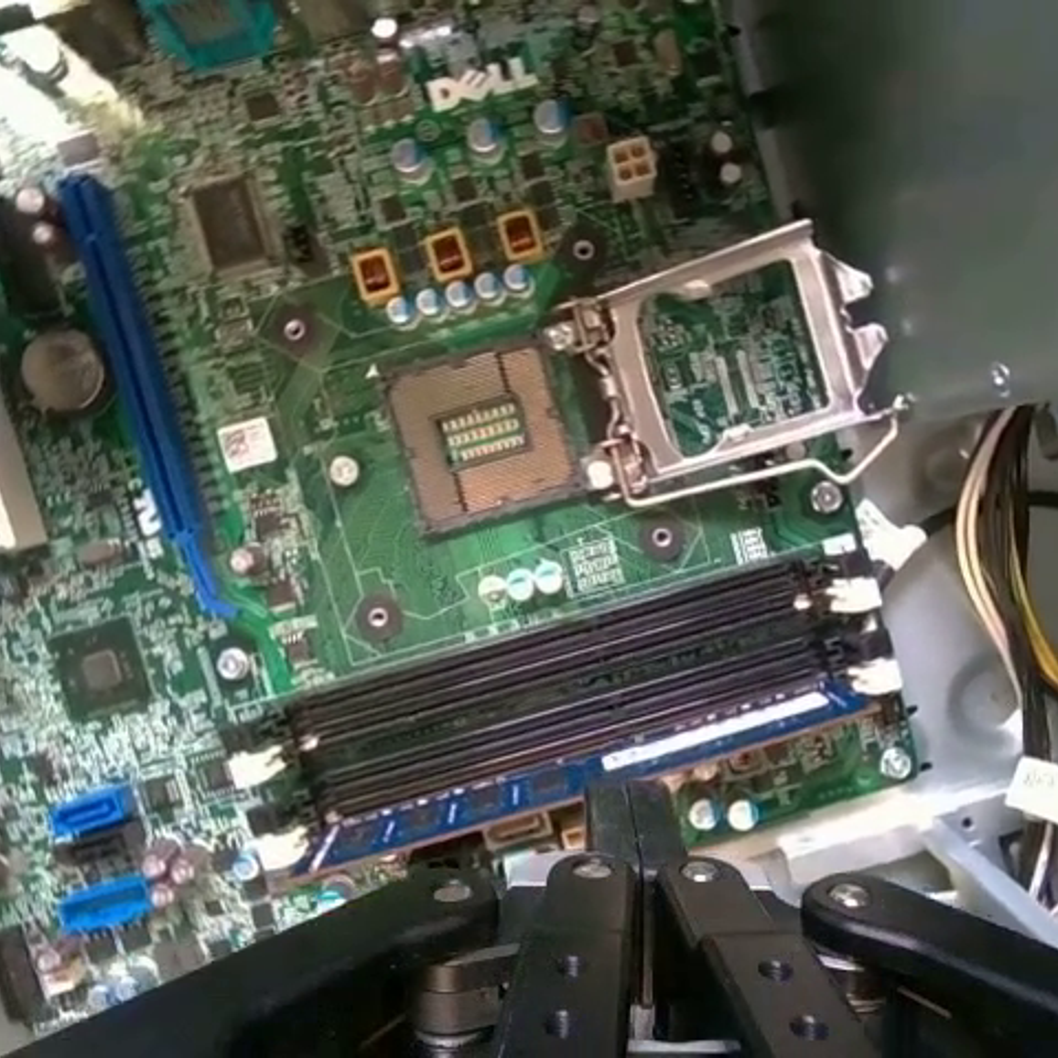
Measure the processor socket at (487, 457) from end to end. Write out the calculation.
Real size ≈ 4.0 cm
Endpoints: (461, 358), (503, 513)
Apparent size = √((503 − 461)² + (513 − 358)²) = 161 px
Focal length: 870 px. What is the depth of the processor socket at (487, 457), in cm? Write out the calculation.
Distance = focal length × real size ÷ apparent size = 870 × 4.0 ÷ 161 = 21.6 cm
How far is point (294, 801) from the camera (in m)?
0.210
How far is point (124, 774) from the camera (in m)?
0.223
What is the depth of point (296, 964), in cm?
9.1
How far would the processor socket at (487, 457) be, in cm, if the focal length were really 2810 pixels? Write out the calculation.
Distance = focal length × real size ÷ apparent size = 2810 × 4.0 ÷ 161 = 69.8 cm
